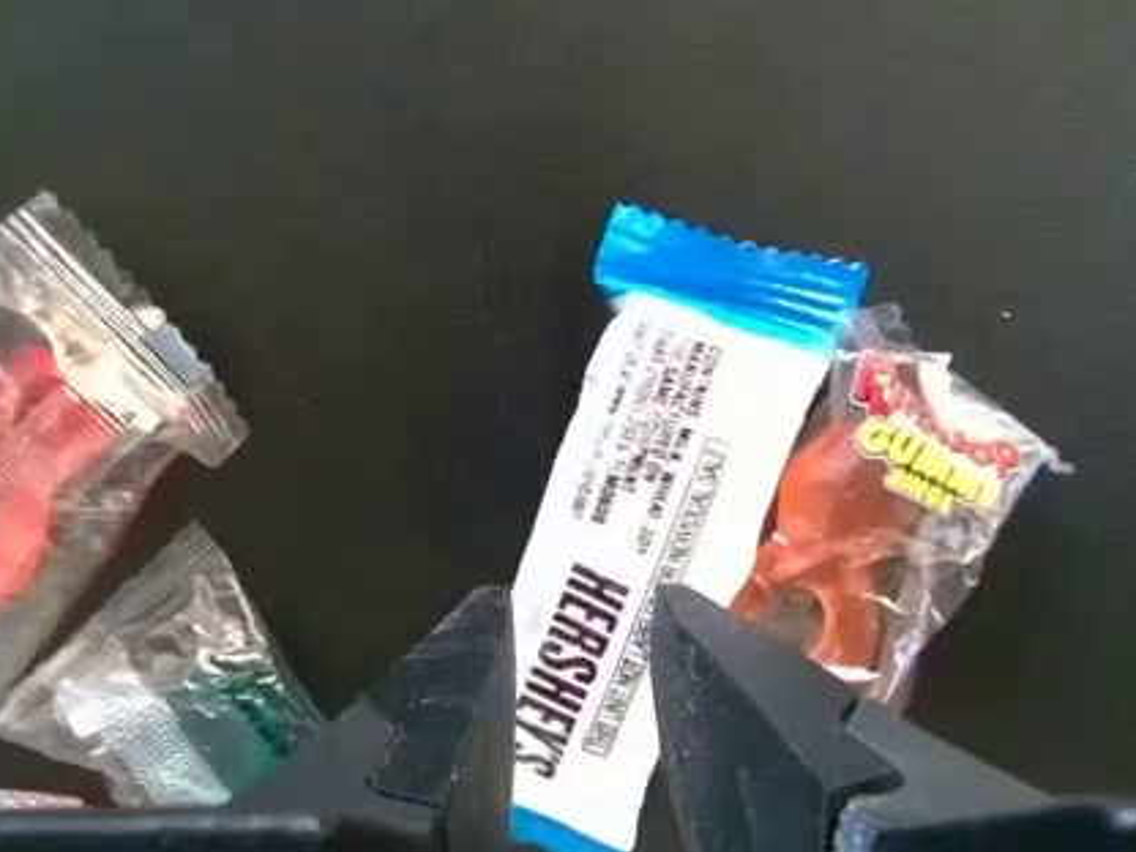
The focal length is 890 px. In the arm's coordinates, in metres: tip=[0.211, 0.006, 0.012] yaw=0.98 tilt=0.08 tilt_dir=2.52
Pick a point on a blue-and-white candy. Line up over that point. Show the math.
Blue-and-white candy: pixel (637, 569)
Spot straight below the gripper: (594, 604)
Offset right in the picture ~ 0.005 m
Offset up in the picture ~ 0.005 m
Picture right, in the arm's axes = (cos(yaw), sin(yaw)) = (cos(0.98), sin(0.98)) = (0.557, 0.830)
Picture up, in the arm's axes = (-sin(yaw), cos(yaw)) = (-0.830, 0.557)
Move = offset right * picture right + offset up * picture up = 0.005 * (0.557, 0.830) + 0.005 * (-0.830, 0.557) = (-0.001, 0.007) m
New position = tip + move = (0.211, 0.006) + (-0.001, 0.007) = (0.210, 0.013) m
Distance to move = sqrt((-0.001)**2 + 0.007**2) = 0.007 m
Already lined up (within 0.02 m)? 0.007 < 0.02, so yes
